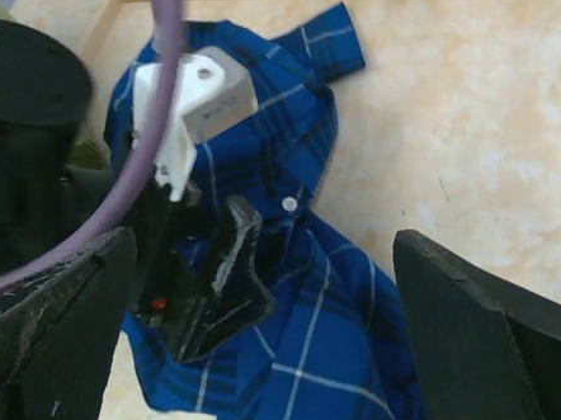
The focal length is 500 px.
forward gap from the fingertips along the gripper's axis to the cloth at pixel (310, 391) (centimetres) = 1.3
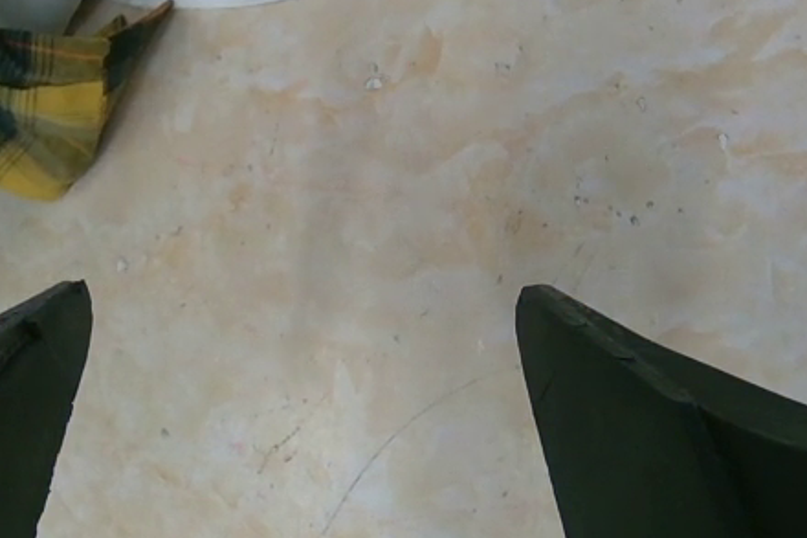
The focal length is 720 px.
forward gap from the fingertips along the gripper's axis to the yellow-and-black plaid cloth shirt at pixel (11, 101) (centimetres) = 17.7
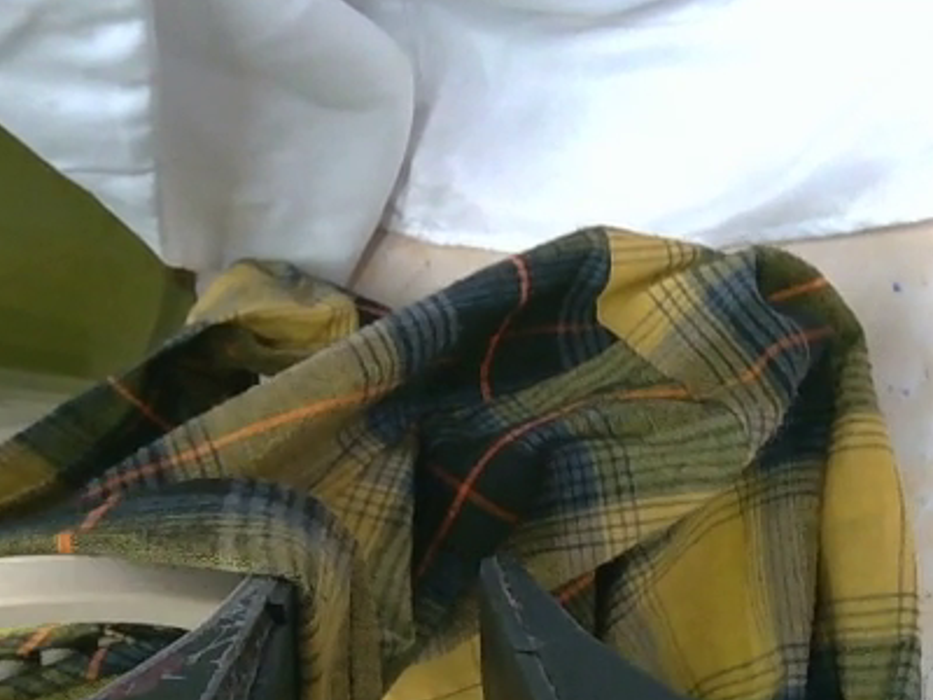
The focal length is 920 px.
forward gap from the fingertips along the gripper's axis to the plaid shirt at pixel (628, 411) (centimetres) = 6.7
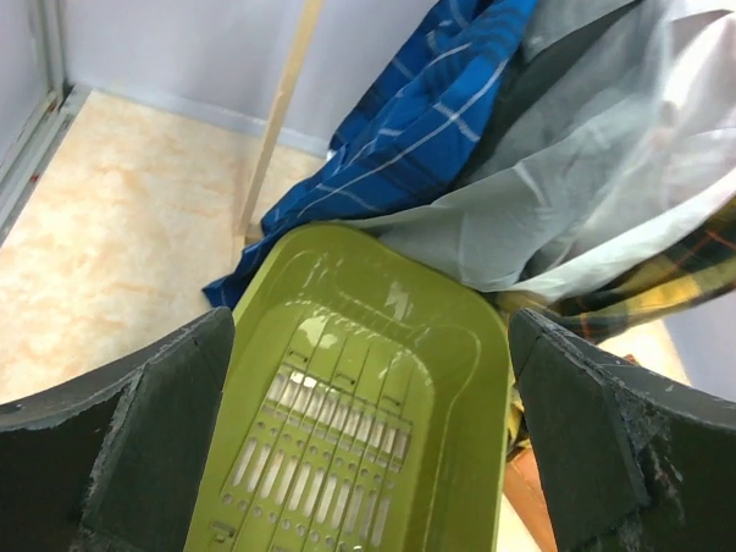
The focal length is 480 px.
forward gap from the fingertips along the gripper's axis to the yellow-and-black plaid cloth shirt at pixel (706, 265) (centimetres) = 17.5
